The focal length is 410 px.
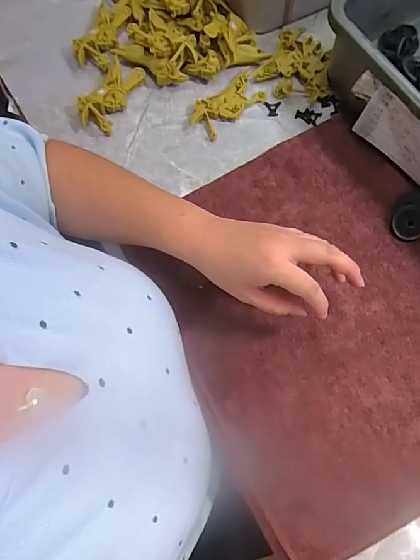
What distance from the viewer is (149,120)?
1.710 feet

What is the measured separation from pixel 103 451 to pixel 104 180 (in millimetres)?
249

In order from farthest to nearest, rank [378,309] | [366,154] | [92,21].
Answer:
[92,21] > [366,154] > [378,309]

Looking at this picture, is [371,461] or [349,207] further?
[349,207]

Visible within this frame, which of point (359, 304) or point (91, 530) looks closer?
point (91, 530)

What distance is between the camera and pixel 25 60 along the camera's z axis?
1.842ft

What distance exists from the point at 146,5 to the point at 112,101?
15.5 centimetres

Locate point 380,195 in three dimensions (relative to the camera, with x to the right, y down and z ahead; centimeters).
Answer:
(19.4, -9.7, 46.0)

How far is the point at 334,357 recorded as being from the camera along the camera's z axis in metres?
0.412

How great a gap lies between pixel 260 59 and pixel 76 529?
1.755 feet

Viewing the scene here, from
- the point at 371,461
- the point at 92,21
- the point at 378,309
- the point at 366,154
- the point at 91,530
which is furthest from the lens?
the point at 92,21

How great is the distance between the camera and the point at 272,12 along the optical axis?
52.5 cm

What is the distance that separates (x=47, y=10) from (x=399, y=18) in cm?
48.3

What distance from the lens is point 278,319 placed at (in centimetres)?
42.4

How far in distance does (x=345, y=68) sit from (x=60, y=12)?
40.8 cm

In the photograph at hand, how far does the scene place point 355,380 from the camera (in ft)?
1.323

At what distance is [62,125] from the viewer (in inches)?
21.02

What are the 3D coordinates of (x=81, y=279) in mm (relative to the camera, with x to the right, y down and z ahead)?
(-93, -1, 301)

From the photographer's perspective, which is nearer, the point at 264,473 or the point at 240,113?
the point at 264,473

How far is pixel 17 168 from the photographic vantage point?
36.1cm

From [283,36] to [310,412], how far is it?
47.1 centimetres

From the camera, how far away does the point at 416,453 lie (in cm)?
37.9

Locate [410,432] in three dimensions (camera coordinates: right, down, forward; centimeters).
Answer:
(19.1, 14.5, 38.5)
